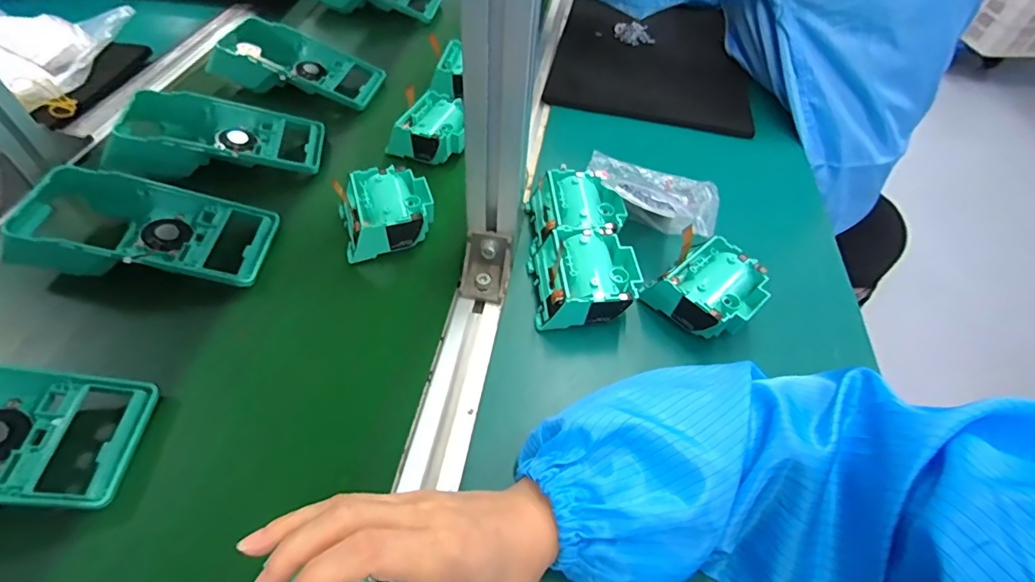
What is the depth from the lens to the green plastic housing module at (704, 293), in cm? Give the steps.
Edges: (679, 325), (757, 259)
Real size across the line of sight ≈ 8.3 cm
Size in pixels = sqrt((757 - 679)^2 + (325 - 259)^2) = 102 px
Focal length ≈ 490 px
Depth = focal length * real size / size in pixels = 490 * 8.3 / 102 = 39.9 cm
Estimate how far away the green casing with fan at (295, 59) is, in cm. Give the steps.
Edges: (219, 39), (367, 104)
Real size across the line of sight ≈ 19.2 cm
Size in pixels = sqrt((367 - 219)^2 + (104 - 39)^2) = 162 px
Depth = focal length * real size / size in pixels = 490 * 19.2 / 162 = 58.1 cm
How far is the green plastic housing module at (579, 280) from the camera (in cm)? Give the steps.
Edges: (531, 275), (642, 275)
Real size across the line of sight ≈ 8.9 cm
Size in pixels = 642 - 531 = 111 px
Depth = focal length * real size / size in pixels = 490 * 8.9 / 111 = 39.3 cm
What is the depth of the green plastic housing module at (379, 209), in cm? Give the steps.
Edges: (372, 167), (372, 259)
Real size across the line of sight ≈ 8.2 cm
Size in pixels = 259 - 167 = 92 px
Depth = focal length * real size / size in pixels = 490 * 8.2 / 92 = 43.7 cm
